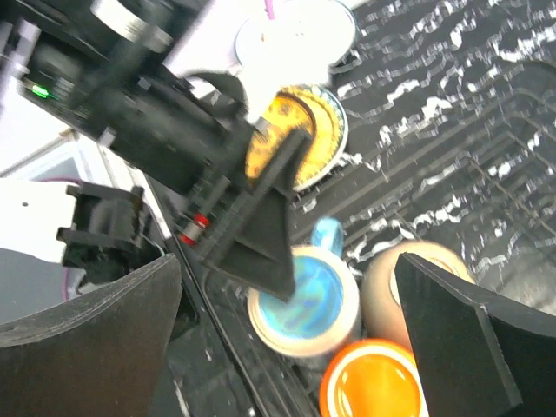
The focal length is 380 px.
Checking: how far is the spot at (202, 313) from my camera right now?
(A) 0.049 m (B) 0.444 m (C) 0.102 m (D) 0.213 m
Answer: B
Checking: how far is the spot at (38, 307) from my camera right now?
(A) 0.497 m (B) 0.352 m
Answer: A
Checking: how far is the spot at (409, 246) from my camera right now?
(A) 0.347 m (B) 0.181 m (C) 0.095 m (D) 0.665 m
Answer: A
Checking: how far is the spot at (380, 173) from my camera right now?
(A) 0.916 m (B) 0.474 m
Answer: B
